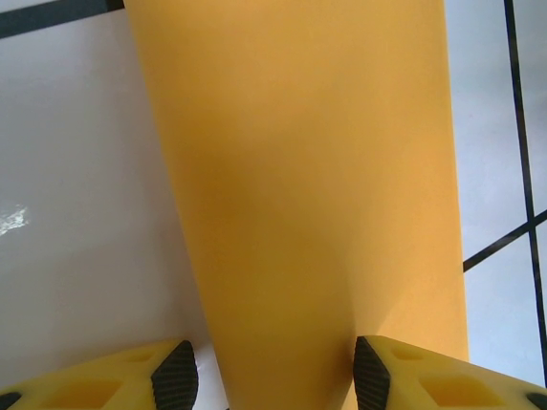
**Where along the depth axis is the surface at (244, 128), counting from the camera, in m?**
0.082

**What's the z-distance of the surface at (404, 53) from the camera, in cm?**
9.9

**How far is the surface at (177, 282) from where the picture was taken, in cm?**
8.7

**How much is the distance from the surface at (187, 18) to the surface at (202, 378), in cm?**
8.2

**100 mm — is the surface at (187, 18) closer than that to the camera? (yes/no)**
Yes.

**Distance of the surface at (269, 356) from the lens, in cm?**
9.4

